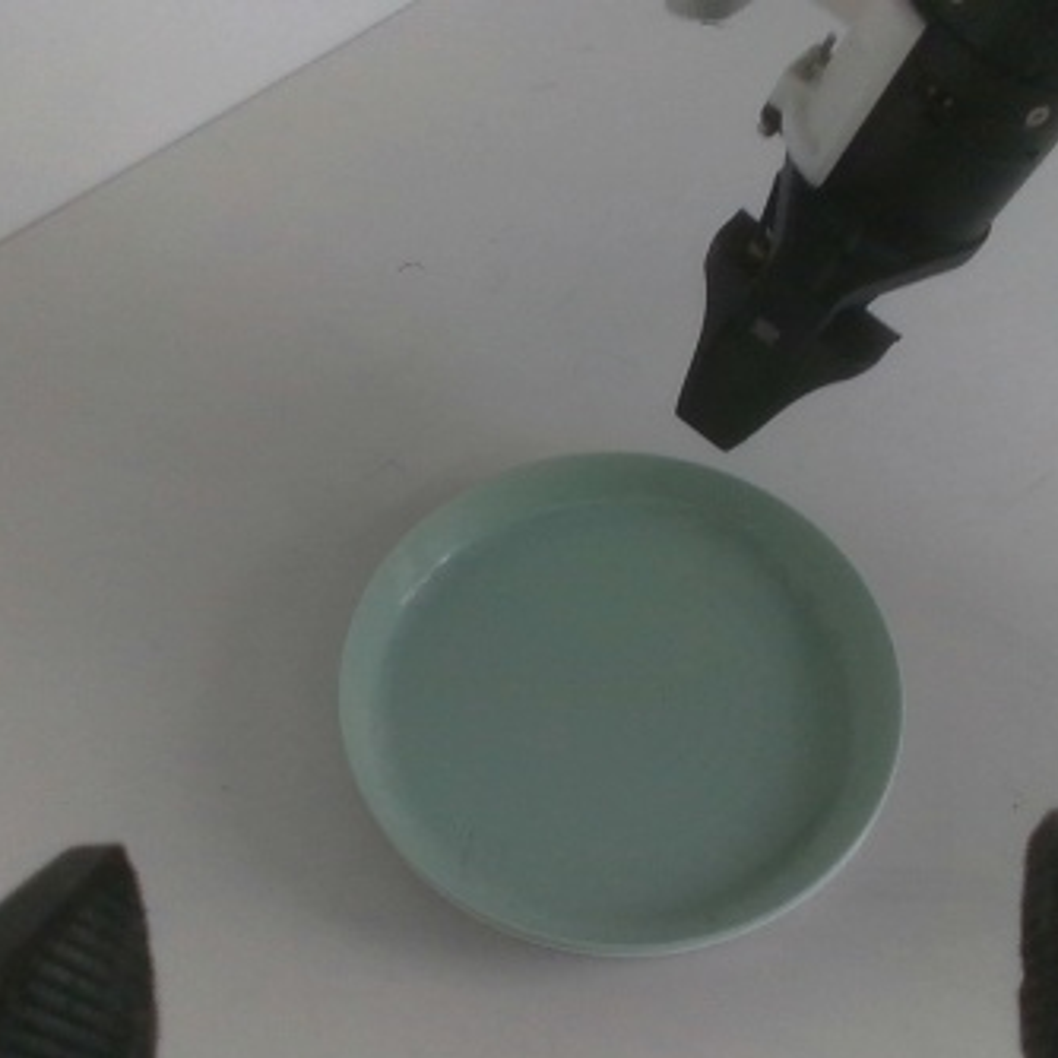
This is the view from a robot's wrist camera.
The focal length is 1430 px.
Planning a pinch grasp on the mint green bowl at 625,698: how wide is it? 192 mm
